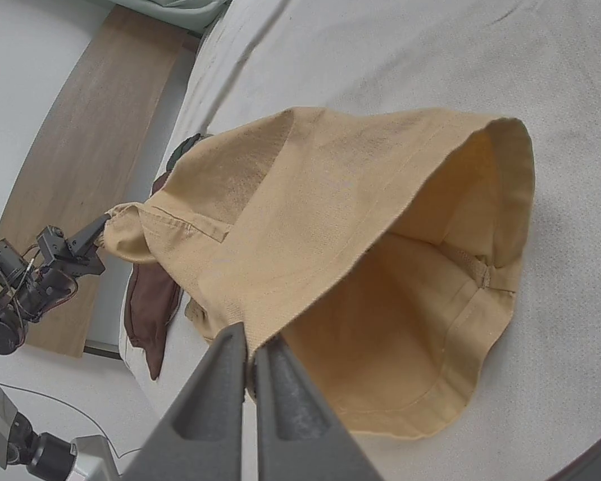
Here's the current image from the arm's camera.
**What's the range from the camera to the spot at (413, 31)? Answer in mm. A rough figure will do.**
219mm.

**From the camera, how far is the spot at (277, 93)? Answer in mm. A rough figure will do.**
403mm.

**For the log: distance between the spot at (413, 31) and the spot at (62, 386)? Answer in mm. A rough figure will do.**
1273mm.

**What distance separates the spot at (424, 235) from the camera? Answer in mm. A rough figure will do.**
174mm.

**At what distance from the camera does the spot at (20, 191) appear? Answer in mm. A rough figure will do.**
688mm.

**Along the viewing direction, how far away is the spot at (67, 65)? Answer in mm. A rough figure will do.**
808mm.

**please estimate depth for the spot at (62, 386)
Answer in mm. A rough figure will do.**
764mm.

